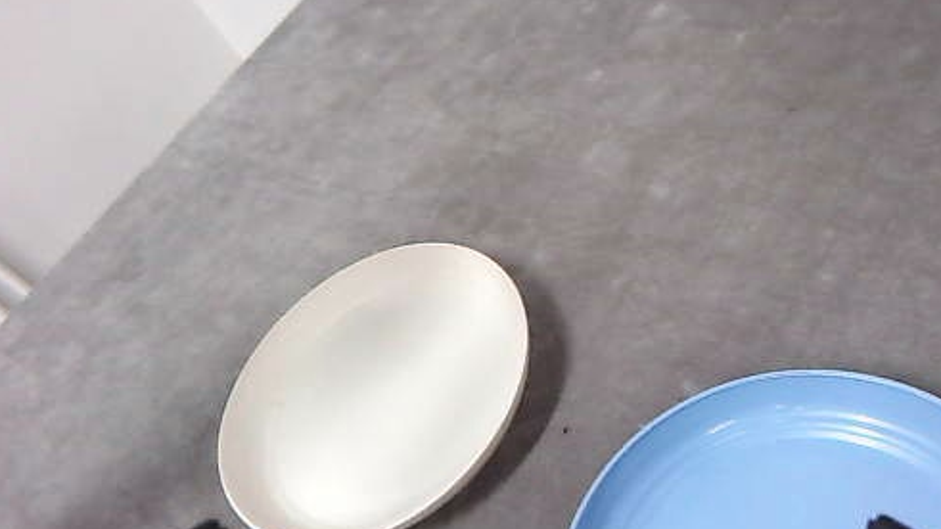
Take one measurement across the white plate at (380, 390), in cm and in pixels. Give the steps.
Physical size ≈ 19.8 cm
Edge pixels: (247, 527), (503, 270)
Apparent size = sqrt((503 - 247)^2 + (527 - 270)^2) = 363 px
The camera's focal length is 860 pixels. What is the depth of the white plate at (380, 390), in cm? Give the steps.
Distance = focal length * physical size / apparent size = 860 * 19.8 / 363 = 46.9 cm
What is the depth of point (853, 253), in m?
0.441
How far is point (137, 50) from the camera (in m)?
1.356
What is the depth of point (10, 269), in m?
1.337
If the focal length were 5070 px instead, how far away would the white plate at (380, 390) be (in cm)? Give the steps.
Distance = focal length * physical size / apparent size = 5070 * 19.8 / 363 = 276.5 cm
